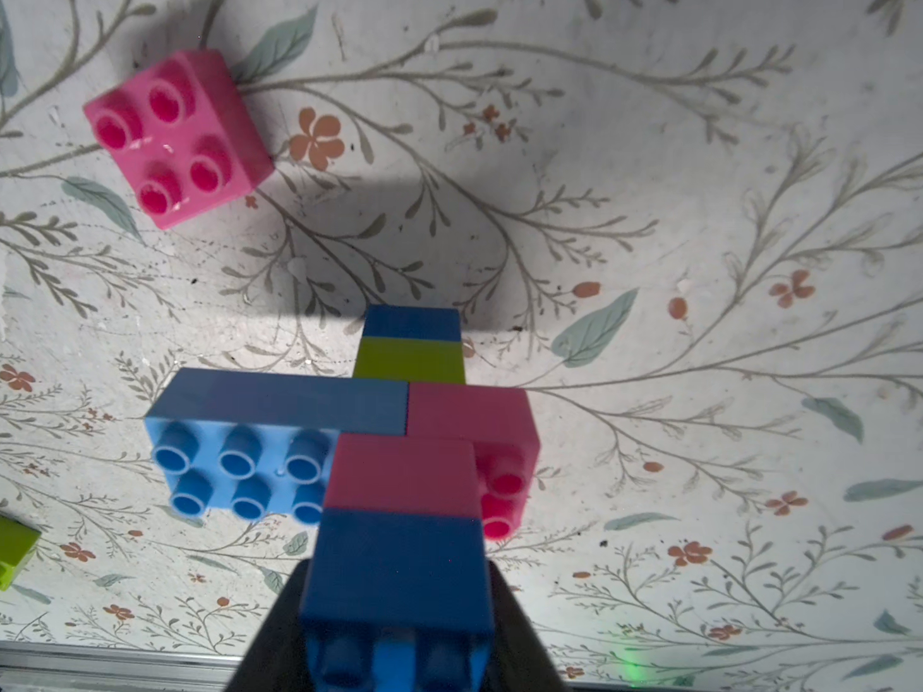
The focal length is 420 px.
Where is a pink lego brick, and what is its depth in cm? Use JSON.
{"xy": [172, 123], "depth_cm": 9.9}
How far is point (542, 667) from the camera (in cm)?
6.5
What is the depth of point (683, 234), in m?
0.13
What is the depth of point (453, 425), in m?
0.10
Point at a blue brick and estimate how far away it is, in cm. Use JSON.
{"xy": [387, 321], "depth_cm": 14.0}
